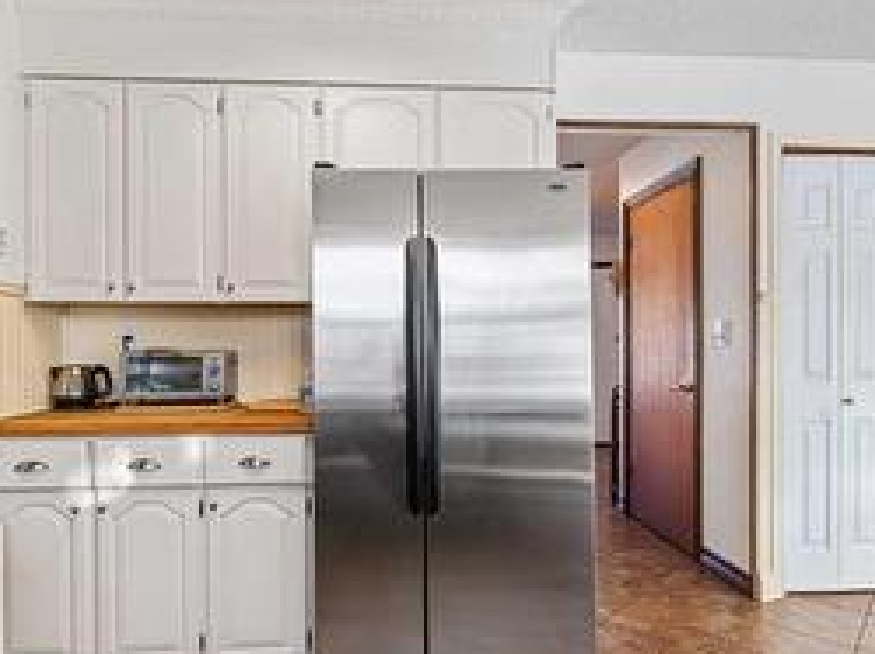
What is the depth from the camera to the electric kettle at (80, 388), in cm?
291.0
